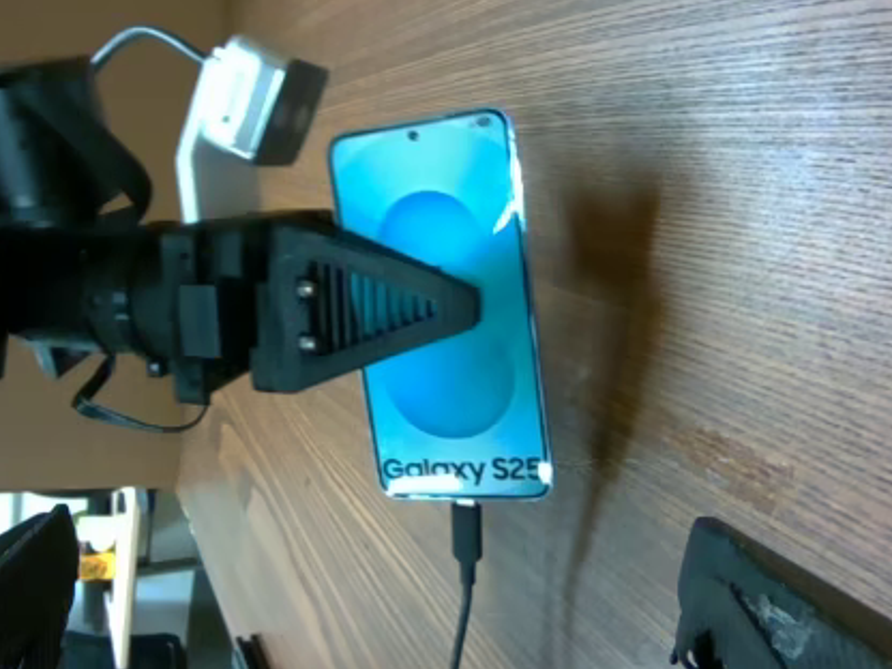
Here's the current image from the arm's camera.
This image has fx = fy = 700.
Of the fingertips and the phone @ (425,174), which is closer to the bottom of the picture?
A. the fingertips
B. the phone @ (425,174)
A

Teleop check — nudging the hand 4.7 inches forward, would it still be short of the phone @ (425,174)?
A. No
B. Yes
B

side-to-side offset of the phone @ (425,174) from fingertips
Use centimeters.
right: 1.5 centimeters

